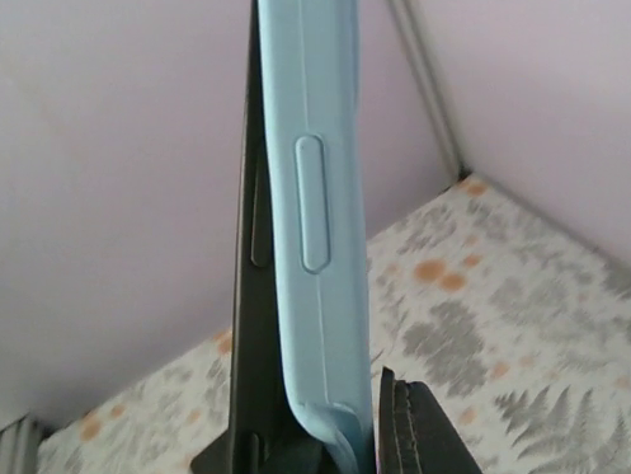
> From where the camera stands, is point (139, 202) or point (334, 294) closer?
Point (334, 294) is the nearer one.
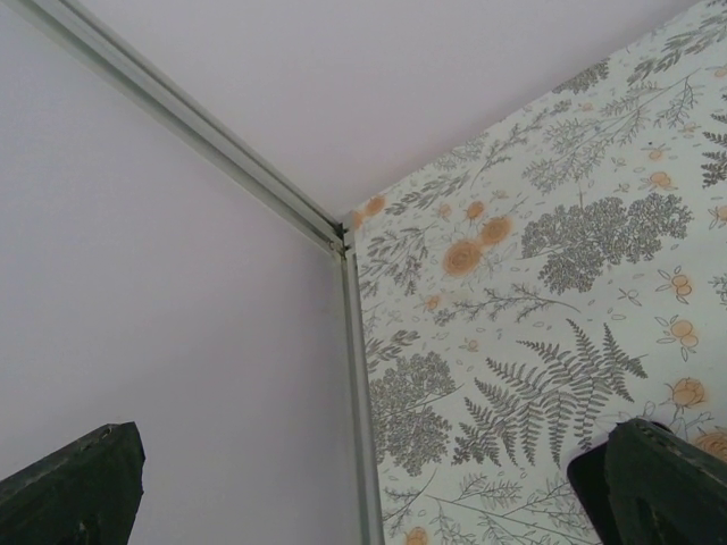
> From where the camera stands, is point (387, 432) or point (476, 497) closer?
Point (476, 497) is the nearer one.
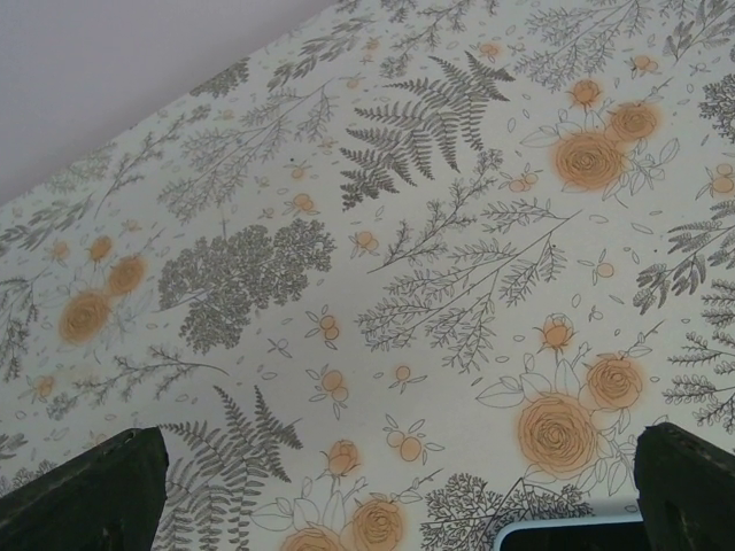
> From where the camera stands, is point (408, 217) or point (533, 424) closer?
Point (533, 424) is the nearer one.
